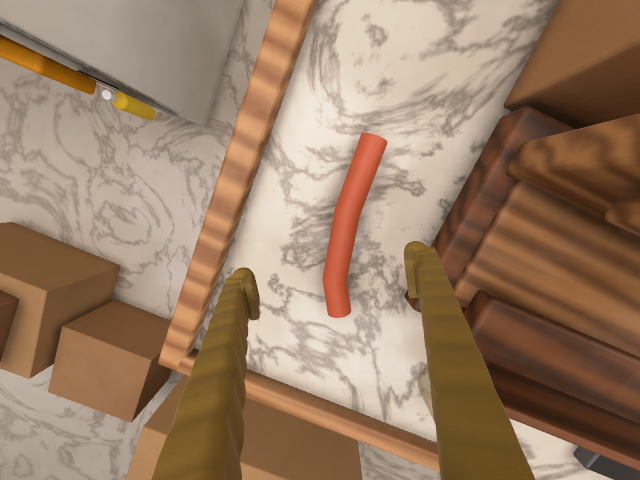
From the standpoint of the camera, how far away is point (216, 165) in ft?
3.84

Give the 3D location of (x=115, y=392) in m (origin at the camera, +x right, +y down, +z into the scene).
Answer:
(-0.962, 0.717, 1.117)

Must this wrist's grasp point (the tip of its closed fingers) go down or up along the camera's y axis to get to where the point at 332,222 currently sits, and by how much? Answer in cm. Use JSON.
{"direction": "up", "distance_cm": 6.2}

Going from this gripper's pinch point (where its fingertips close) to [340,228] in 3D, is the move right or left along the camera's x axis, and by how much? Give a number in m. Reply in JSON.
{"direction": "right", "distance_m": 0.024}

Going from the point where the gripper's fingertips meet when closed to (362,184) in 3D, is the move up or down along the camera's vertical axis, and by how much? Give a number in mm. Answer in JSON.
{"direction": "up", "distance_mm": 119}

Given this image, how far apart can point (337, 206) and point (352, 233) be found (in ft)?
0.16

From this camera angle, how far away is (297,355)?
479 millimetres

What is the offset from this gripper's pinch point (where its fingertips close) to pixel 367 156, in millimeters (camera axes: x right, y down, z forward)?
(62, -159, 127)

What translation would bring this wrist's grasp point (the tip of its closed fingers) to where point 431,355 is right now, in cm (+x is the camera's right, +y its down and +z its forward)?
(3.2, 1.0, -14.2)

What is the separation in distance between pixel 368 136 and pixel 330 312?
29.4cm

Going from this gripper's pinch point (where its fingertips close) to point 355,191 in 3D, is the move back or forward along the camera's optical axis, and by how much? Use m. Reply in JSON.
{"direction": "forward", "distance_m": 0.137}

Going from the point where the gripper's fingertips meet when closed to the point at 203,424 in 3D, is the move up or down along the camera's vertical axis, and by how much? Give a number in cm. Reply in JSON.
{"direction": "down", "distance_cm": 2.4}

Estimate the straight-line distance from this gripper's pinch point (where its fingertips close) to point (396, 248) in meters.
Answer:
0.24

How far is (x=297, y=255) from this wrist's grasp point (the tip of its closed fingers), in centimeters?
21.2

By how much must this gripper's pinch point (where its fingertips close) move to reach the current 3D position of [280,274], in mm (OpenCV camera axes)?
(-83, 32, 215)

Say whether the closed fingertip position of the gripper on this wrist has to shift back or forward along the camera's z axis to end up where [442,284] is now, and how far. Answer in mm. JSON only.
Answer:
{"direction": "back", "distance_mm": 92}

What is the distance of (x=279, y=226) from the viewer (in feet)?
1.40

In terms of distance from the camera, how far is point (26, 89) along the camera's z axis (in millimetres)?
1129

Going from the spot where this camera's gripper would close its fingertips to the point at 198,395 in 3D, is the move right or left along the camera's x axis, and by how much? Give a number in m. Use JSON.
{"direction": "left", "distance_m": 0.053}

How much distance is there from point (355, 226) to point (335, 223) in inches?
1.30
